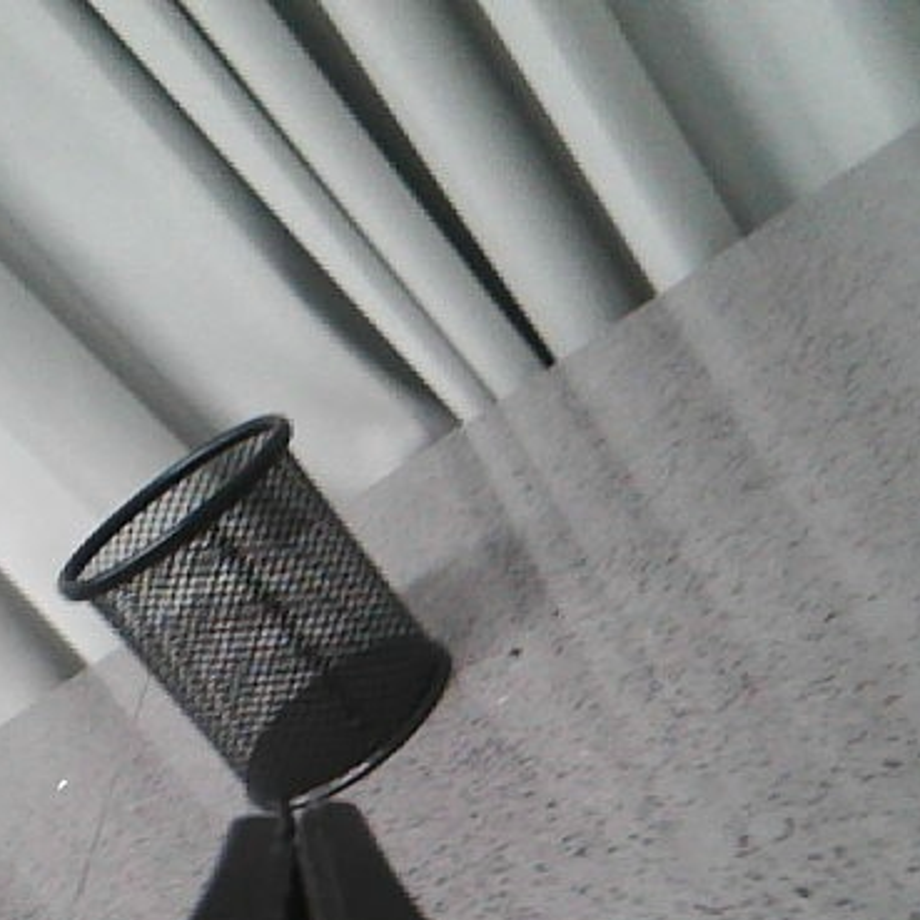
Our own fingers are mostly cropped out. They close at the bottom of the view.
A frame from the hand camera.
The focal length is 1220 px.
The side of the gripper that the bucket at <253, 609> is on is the left.
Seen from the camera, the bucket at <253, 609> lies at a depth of 35.4 centimetres.
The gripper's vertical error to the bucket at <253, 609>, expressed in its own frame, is 6.3 centimetres down.
